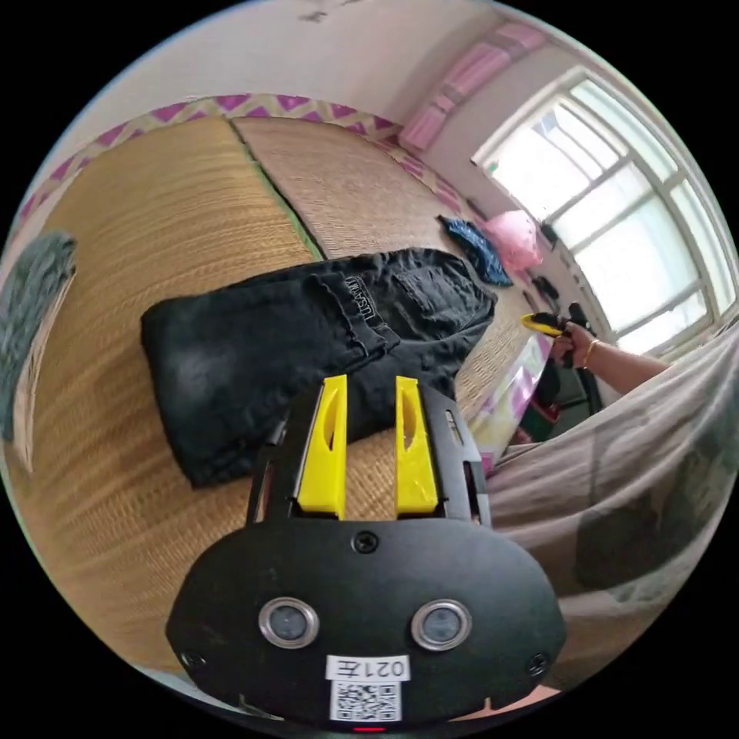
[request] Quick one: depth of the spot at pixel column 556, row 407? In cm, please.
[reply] 133.5
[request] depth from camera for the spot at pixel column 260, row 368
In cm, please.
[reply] 29.4
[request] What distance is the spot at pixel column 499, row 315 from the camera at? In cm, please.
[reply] 72.9
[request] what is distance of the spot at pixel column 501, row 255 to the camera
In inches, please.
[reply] 39.3
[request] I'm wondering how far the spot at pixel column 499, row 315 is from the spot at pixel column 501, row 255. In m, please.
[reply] 0.589
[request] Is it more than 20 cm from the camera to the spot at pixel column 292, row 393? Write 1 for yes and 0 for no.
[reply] 1
